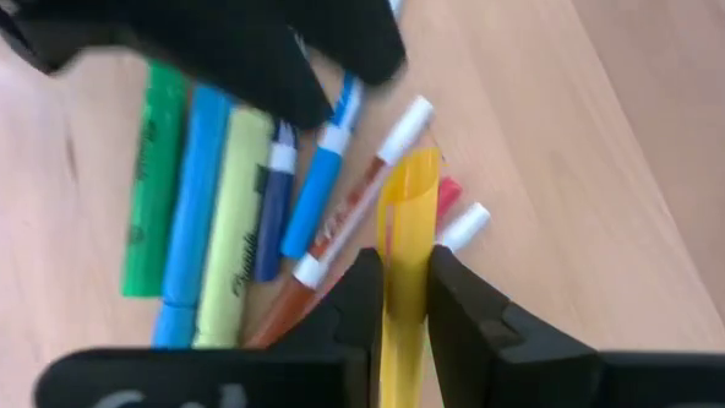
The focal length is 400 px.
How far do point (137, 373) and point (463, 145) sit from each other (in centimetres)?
15.4

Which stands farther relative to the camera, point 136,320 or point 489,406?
point 136,320

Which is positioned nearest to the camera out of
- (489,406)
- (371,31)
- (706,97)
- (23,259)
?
(489,406)

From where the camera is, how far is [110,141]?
0.188m

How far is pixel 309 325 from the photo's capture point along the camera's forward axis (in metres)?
0.066

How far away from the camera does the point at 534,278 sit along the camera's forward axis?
0.160 m

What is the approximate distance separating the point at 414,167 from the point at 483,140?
0.075m

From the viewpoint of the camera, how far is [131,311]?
178 millimetres

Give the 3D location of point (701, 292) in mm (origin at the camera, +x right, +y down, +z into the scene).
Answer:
(132, 34, 151)

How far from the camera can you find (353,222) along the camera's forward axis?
0.167 m

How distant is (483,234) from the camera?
16.5 cm

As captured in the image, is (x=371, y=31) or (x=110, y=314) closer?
(x=371, y=31)

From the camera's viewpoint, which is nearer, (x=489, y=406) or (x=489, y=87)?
(x=489, y=406)

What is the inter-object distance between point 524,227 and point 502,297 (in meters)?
0.095

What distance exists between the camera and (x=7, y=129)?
0.196 metres

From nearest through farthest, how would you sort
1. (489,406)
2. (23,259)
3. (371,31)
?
(489,406), (371,31), (23,259)

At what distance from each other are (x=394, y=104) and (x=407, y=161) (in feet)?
0.241

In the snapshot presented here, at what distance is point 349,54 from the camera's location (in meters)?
0.084

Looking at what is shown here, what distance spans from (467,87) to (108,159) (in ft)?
0.552

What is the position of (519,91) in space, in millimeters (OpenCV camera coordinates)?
(66, -47, 167)

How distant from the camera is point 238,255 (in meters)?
0.163

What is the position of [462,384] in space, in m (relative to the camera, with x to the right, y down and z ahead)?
(0.019, 0.034, 0.074)

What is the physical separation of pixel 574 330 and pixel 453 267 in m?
0.095
